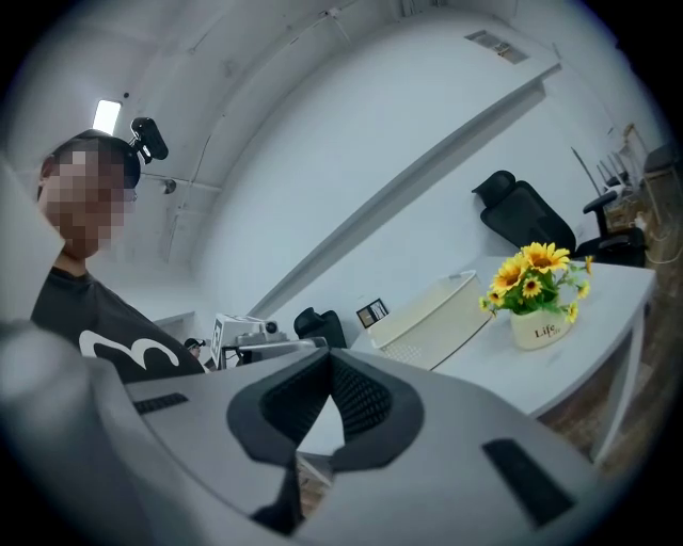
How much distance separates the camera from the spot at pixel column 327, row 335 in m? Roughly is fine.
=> 1.2 m
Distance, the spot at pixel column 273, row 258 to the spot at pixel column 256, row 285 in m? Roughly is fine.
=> 0.4 m
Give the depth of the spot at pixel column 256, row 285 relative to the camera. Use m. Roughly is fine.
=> 1.5 m
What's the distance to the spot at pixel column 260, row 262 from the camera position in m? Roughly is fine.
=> 1.4 m
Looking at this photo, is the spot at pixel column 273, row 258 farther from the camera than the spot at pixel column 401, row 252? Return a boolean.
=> True
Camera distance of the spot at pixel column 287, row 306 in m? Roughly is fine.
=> 1.5 m
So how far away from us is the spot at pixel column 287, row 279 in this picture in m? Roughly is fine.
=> 1.4 m
